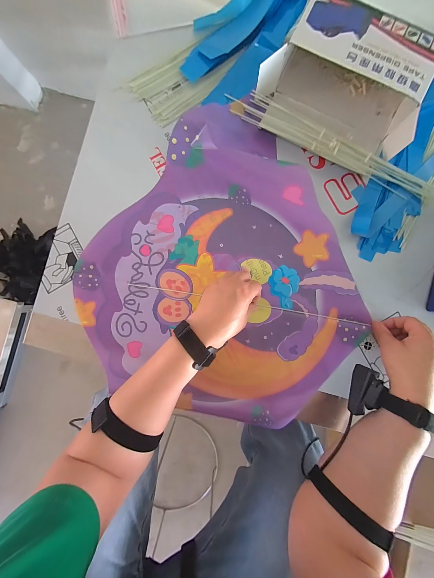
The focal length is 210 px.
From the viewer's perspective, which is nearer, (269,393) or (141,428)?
(141,428)

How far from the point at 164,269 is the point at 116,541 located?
40.6cm

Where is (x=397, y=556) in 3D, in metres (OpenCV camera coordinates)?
(0.590, 0.875, 0.695)

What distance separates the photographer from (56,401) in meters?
0.822

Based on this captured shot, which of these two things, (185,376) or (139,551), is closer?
(185,376)

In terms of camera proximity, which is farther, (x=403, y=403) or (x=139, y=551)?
(x=139, y=551)

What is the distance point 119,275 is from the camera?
374 mm

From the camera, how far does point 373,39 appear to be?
303 mm

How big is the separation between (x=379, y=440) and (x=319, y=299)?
20.3 cm

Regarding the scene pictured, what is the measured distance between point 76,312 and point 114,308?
6.5 cm

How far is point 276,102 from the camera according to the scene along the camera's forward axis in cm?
37.7

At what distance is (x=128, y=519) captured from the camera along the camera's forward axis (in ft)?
1.037

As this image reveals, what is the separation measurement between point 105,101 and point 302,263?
454 millimetres

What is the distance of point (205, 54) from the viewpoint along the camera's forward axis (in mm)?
370

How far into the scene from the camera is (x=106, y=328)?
14.63 inches

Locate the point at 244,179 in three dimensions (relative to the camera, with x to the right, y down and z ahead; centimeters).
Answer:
(4.7, -18.8, 36.4)

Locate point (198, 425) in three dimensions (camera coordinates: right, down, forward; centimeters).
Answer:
(-7.0, 51.9, 81.1)

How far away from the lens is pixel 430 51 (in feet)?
0.991

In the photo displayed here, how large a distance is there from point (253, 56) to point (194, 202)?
273 millimetres

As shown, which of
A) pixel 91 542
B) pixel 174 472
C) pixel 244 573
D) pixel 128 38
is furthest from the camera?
pixel 174 472

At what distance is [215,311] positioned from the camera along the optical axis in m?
0.284

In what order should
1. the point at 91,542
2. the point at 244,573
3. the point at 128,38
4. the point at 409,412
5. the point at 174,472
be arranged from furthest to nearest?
the point at 174,472 > the point at 128,38 > the point at 244,573 > the point at 409,412 > the point at 91,542

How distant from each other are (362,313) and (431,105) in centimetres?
35.0
